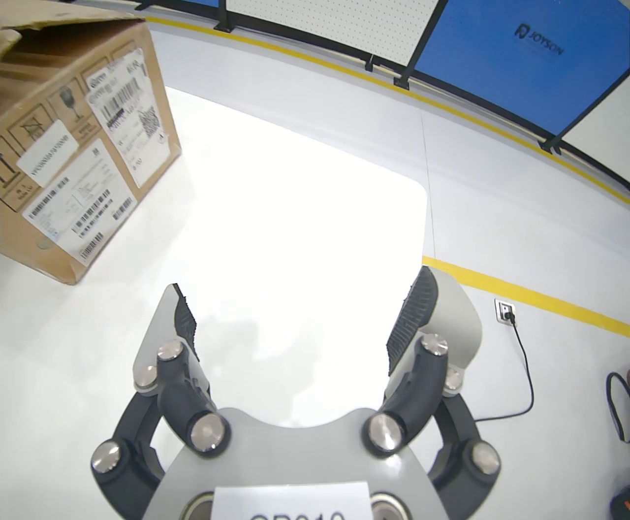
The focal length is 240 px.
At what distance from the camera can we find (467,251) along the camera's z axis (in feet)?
3.981

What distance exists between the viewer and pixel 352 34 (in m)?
1.660

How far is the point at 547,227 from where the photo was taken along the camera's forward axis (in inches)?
56.59

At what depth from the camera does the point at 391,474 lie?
0.169ft

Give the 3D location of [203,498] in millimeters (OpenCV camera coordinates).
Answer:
(-22, 49, 48)

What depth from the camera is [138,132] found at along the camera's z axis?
0.256 meters

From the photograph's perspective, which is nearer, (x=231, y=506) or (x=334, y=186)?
(x=231, y=506)

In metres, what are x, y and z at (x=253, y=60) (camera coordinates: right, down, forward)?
(-0.408, -1.459, 1.639)

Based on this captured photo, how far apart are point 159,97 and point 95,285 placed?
0.227 m

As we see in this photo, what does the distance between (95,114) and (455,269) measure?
132.1 cm

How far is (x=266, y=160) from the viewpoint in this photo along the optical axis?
37.4cm

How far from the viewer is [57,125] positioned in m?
0.172

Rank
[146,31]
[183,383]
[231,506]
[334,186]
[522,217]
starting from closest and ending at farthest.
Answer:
[231,506], [183,383], [146,31], [334,186], [522,217]

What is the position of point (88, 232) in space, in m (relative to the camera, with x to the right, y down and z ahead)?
(-0.230, -0.032, 0.240)

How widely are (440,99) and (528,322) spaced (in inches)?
68.97

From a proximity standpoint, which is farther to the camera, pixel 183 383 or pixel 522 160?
pixel 522 160

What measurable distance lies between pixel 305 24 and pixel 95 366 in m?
2.402

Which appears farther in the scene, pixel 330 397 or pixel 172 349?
pixel 330 397

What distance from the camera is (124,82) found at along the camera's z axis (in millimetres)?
214

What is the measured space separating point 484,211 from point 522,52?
4.169ft

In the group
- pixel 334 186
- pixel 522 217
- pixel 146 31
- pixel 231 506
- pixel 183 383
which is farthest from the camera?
pixel 522 217

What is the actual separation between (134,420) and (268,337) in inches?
7.80

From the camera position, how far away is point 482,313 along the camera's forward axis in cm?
106.1
